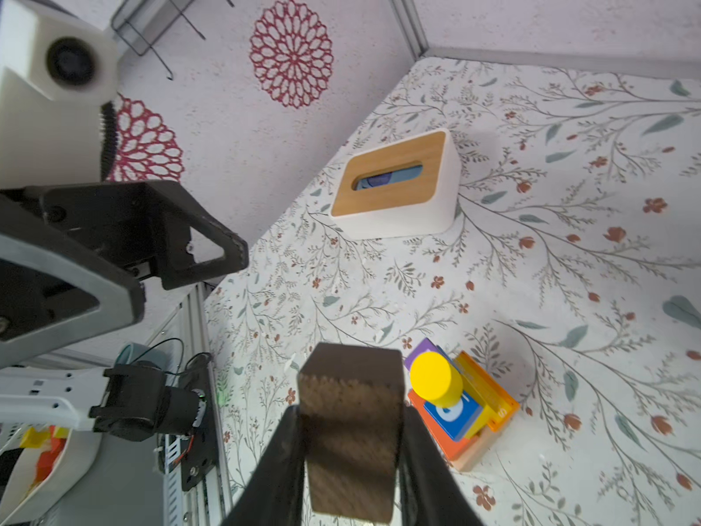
### At what distance from the camera does pixel (355, 407) appear? Spell it out.
eight centimetres

### 88 centimetres — is pixel (440, 94) closer than that to the camera?
yep

### please estimate depth for the dark brown bar located at (352, 410)
Spell it out.
eight centimetres

